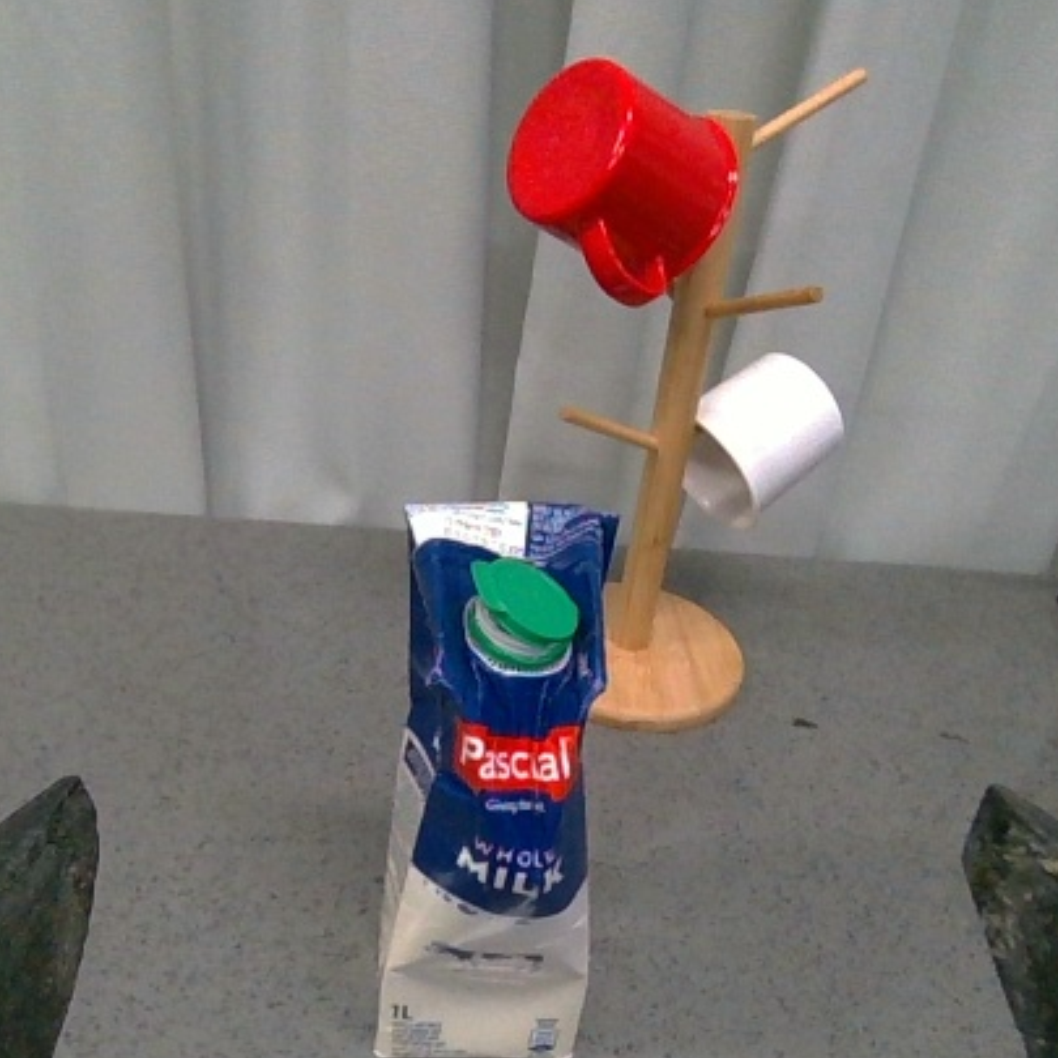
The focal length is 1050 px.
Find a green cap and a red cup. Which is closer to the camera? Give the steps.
Green cap: at (523, 617), depth: about 28.6 cm
Red cup: at (623, 173), depth: about 39.2 cm
Compare the depths: 28.6 < 39.2
Answer: green cap
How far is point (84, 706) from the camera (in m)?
0.55
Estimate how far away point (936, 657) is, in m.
0.64
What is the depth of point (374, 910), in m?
0.45
